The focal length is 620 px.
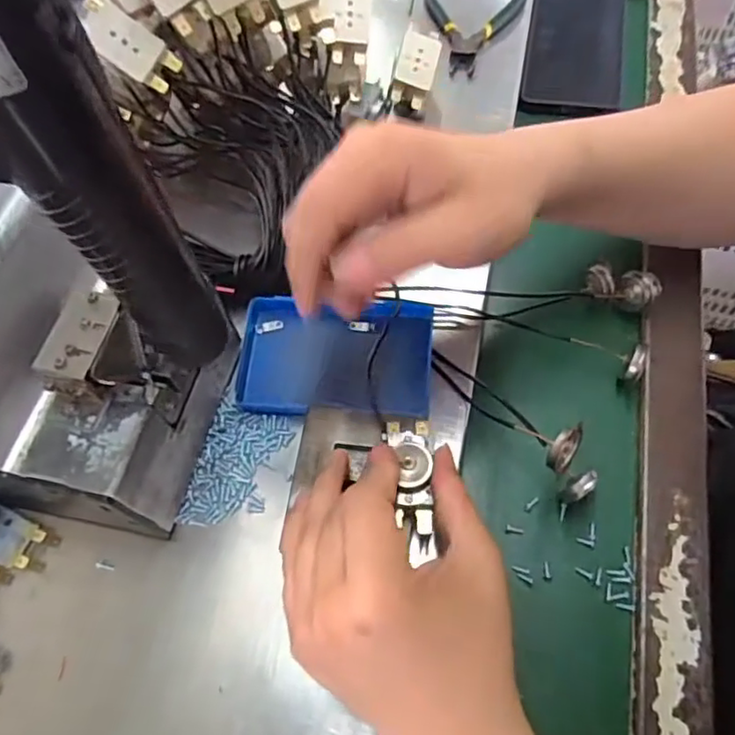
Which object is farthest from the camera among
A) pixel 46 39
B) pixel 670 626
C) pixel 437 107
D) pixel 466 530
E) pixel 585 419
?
pixel 437 107

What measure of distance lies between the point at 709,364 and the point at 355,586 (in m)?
1.017

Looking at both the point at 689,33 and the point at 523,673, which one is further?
the point at 689,33

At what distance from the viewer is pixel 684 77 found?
504 millimetres

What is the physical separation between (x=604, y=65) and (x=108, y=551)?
51.1 centimetres

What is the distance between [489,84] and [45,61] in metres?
0.403

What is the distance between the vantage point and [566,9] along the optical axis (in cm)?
53.7

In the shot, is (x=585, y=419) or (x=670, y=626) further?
(x=585, y=419)

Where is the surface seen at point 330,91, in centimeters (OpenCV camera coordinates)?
(-2.6, -19.5, 43.6)

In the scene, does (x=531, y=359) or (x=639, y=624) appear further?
(x=531, y=359)

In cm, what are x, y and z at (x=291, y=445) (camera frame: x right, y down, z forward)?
(-4.4, 4.6, 36.0)

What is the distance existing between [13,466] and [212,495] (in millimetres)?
102

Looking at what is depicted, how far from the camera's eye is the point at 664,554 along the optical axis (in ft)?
1.095

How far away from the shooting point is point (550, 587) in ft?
1.093

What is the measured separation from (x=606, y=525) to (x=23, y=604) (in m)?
0.324

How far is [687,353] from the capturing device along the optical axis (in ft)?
1.284

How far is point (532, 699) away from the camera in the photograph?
1.031ft

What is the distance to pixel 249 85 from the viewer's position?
1.413 feet

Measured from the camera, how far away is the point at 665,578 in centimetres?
32.9

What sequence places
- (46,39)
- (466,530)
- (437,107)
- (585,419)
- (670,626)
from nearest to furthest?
(46,39), (466,530), (670,626), (585,419), (437,107)

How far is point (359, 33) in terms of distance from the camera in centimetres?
40.8

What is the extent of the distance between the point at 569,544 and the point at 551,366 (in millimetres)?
113

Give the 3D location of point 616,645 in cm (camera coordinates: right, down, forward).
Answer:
(13.0, 14.5, 32.2)
